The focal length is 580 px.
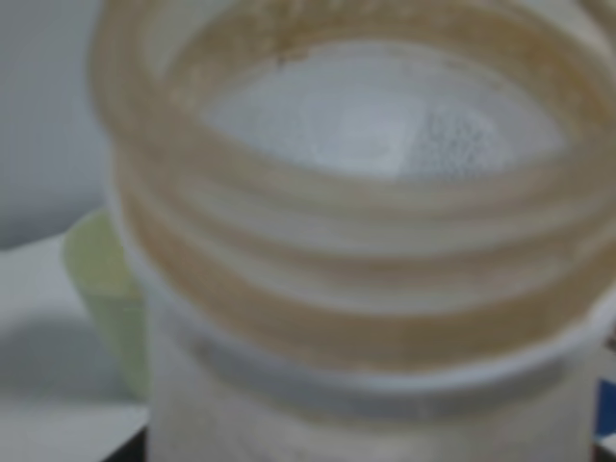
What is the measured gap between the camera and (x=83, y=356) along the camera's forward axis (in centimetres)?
35.6

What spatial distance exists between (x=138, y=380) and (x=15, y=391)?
0.077 metres

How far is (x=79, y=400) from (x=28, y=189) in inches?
7.09

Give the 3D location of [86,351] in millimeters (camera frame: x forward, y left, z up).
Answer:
(360, 134, -76)

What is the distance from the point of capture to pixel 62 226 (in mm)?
461

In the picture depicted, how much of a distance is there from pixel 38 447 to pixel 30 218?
0.196 metres

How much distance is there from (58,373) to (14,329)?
0.190ft

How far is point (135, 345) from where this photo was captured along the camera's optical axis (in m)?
0.303

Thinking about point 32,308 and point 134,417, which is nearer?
point 134,417

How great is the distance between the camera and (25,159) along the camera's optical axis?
0.423 metres

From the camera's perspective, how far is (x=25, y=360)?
35.7 cm

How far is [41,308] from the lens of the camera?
1.296 feet

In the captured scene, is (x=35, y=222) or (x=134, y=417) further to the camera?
(x=35, y=222)

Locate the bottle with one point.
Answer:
(366, 242)

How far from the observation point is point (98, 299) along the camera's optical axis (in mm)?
294

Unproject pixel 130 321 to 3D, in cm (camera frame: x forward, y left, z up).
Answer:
(29.3, 8.8, -4.7)

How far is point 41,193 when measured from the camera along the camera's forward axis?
439 mm
